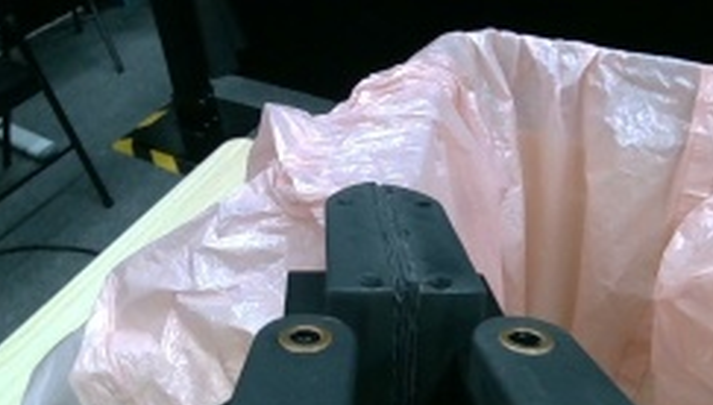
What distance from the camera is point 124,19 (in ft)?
8.486

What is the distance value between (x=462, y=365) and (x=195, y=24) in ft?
5.728

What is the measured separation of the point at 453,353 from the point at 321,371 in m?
0.021

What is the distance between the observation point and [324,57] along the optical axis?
5.400ft

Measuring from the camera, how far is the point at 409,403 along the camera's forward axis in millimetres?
82

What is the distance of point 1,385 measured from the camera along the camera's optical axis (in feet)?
1.704

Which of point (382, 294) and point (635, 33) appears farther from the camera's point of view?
point (635, 33)

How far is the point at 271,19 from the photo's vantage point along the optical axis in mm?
1656

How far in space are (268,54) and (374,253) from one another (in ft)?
5.658

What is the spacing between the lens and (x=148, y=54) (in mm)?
2343

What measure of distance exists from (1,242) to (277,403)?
1.782 metres

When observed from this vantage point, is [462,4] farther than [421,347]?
Yes

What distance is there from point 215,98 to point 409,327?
1.857 m

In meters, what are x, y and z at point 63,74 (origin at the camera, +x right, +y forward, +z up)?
(-1.067, 2.265, 0.464)

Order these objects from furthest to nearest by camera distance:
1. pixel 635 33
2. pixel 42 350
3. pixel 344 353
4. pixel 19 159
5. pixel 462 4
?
pixel 19 159 > pixel 462 4 > pixel 635 33 > pixel 42 350 > pixel 344 353

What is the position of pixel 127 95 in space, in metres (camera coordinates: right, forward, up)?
(-0.775, 2.122, 0.362)

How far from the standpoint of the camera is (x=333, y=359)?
69 millimetres

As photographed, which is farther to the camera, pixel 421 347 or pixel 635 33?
pixel 635 33

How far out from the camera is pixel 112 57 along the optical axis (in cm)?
226.5

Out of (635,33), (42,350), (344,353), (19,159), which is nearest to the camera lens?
(344,353)

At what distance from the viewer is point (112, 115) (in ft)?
6.669

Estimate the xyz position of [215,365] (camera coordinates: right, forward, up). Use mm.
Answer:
(-27, 120, -31)
